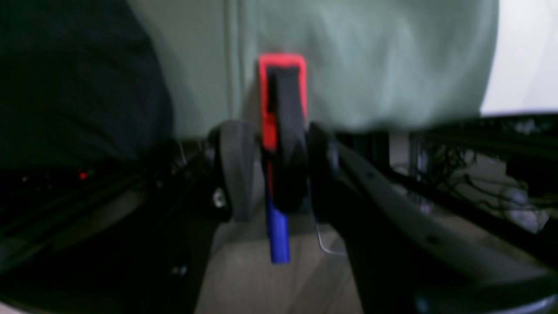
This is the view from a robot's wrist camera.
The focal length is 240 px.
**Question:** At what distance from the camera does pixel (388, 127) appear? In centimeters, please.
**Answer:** Approximately 17.0 centimeters

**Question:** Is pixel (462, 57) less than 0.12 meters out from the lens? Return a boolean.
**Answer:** False

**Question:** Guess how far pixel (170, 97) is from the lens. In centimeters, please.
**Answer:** Approximately 14.8 centimeters

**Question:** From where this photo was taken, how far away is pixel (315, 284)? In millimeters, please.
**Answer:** Approximately 1016 millimeters

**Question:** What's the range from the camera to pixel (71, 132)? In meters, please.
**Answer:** Approximately 0.136 meters

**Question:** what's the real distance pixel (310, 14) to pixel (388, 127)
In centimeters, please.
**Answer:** Approximately 9.2 centimeters

